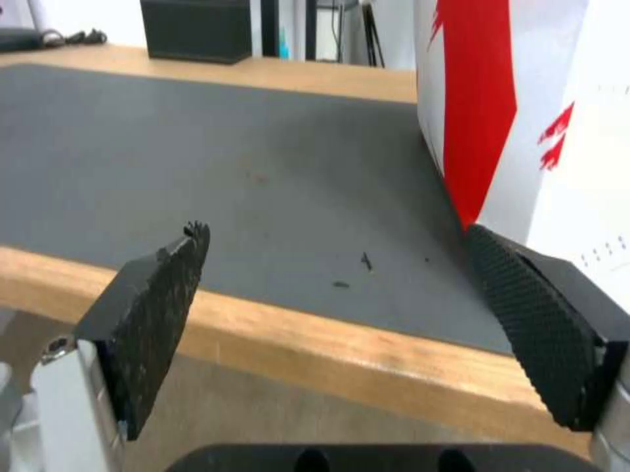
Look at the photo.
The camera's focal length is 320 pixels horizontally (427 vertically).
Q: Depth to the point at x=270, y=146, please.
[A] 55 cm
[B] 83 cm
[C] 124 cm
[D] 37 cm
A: D
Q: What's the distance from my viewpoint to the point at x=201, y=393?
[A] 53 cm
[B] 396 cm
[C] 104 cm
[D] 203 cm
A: C
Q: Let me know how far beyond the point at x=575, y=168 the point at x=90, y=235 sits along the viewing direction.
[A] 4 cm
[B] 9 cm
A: B
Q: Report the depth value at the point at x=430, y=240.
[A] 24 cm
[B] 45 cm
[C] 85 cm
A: A
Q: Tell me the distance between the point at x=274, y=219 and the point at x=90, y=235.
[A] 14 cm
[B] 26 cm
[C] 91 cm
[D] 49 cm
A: A
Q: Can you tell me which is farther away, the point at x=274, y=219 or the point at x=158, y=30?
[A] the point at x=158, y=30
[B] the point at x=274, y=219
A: A
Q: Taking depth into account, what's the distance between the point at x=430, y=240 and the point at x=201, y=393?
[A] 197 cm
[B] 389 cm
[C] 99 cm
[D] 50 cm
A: C
